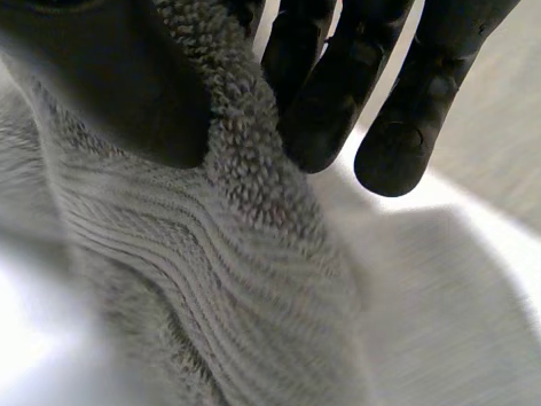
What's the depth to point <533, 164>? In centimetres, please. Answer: Roughly 60.8 cm from the viewpoint.
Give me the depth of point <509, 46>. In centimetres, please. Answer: I'd say 60.9 cm.
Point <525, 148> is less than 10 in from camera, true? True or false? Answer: false
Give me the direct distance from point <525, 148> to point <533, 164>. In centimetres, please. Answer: About 2.3 cm.
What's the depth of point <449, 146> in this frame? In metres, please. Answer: It's roughly 0.673 m from the lens.
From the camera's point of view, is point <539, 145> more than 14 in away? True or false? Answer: true
